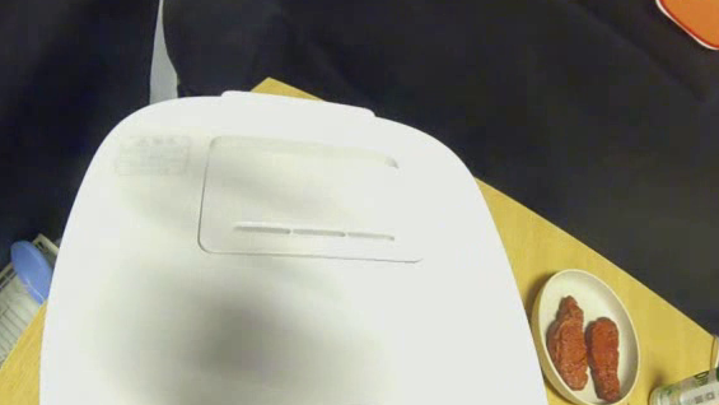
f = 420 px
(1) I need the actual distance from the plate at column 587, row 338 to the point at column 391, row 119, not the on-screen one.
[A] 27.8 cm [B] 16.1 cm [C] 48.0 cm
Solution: C
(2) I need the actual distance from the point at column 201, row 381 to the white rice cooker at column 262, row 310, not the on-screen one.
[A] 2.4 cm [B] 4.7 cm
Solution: B
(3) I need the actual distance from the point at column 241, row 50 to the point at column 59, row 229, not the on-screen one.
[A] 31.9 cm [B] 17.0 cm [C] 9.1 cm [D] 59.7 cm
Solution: D
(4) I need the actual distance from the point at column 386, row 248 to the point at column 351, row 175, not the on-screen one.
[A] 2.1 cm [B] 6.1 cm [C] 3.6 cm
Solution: B
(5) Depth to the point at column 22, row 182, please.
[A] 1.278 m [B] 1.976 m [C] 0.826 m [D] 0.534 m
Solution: D
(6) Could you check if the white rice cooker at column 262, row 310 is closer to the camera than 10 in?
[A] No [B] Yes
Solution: B
